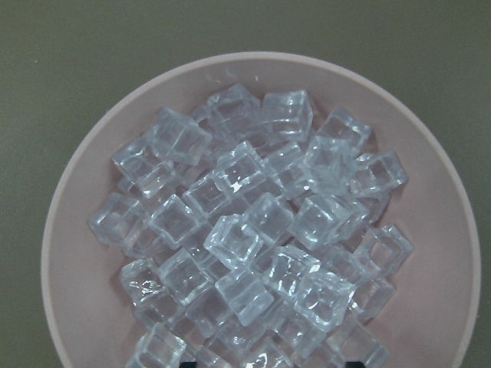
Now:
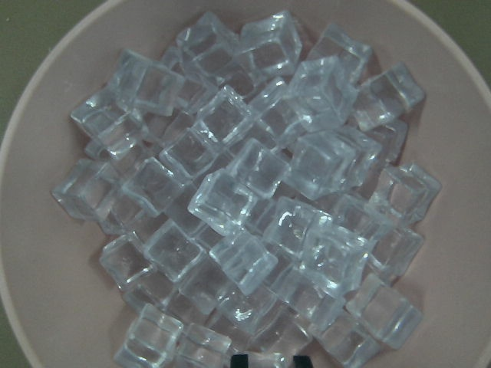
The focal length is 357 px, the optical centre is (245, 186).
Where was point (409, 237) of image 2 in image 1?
[383, 287]
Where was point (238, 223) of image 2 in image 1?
[244, 260]
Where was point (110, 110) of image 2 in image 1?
[146, 157]
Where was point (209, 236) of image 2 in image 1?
[217, 268]
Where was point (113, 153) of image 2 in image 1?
[145, 192]
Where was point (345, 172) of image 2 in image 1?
[339, 229]
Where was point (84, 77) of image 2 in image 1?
[129, 128]
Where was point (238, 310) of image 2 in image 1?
[236, 338]
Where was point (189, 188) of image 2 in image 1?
[205, 227]
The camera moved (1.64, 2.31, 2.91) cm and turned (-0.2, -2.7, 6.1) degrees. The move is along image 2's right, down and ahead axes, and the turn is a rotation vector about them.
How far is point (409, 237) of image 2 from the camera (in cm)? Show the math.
In image 1: (383, 287)
Lens distortion: small
Corrected for the turn = (383, 287) rotated by (0.2, 2.7, -6.1) degrees = (413, 271)
Parallax in y = 271 - 237 = 34 px
Pixels from centre = 271 - 186 = 85 px
Depth = (focal length · move down - pixels from centre · move ahead) / parallax = (357 · 2.31 - 85 · 2.91) / 34 = (824.67 - 247.35) / 34 = 577.32 / 34 = 17.0 cm
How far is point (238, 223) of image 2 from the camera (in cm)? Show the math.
In image 1: (244, 260)
Lens distortion: small
Corrected for the turn = (244, 260) rotated by (0.2, 2.7, -6.1) degrees = (269, 258)
Parallax in y = 258 - 223 = 35 px
Pixels from centre = 258 - 186 = 72 px
Depth = (focal length · move down - pixels from centre · move ahead) / parallax = (357 · 2.31 - 72 · 2.91) / 35 = (824.67 - 209.52) / 35 = 615.15 / 35 = 17.6 cm
